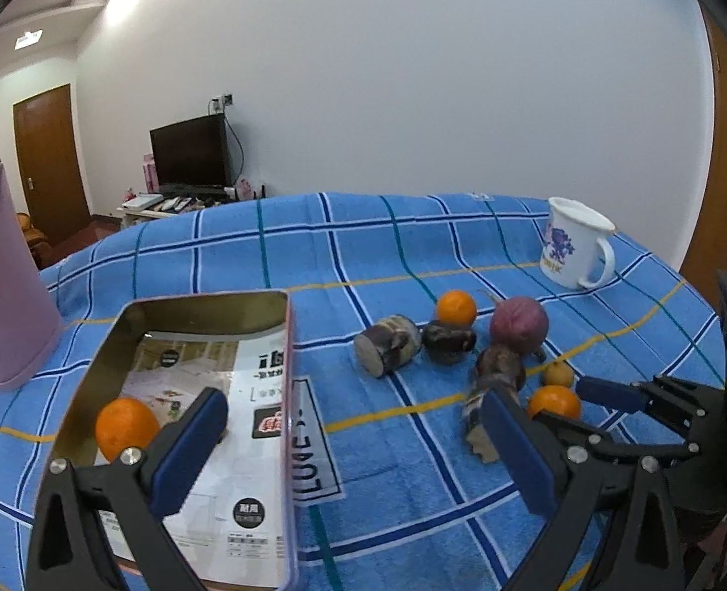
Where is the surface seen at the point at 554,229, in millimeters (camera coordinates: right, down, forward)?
(238, -83, 320)

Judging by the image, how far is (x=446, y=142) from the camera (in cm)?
112.5

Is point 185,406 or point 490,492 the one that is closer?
point 490,492

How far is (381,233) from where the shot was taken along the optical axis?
0.353 m

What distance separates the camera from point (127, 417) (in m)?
0.129

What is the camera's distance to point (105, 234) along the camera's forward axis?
2.397m

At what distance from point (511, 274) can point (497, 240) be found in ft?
0.194

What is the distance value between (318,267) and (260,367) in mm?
146

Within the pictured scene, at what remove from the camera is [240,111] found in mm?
1378

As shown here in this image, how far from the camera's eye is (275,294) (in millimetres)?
220

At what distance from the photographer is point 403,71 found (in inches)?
40.02

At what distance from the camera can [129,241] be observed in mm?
288

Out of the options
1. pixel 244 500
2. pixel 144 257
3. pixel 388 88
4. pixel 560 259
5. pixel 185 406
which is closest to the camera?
pixel 244 500

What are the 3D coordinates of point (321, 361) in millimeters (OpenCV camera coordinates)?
(-32, 50, 228)

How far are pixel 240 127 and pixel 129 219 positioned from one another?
3.889 feet

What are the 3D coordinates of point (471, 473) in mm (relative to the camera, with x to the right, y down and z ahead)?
(66, 105, 151)

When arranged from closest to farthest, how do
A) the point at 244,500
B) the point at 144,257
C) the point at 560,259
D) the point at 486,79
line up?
the point at 244,500, the point at 144,257, the point at 560,259, the point at 486,79

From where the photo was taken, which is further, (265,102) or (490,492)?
(265,102)

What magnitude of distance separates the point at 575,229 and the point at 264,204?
1.227 ft

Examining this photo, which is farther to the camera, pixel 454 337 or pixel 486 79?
pixel 486 79

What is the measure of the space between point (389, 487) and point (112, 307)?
331mm

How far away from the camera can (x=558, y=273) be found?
0.334m

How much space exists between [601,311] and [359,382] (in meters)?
0.310
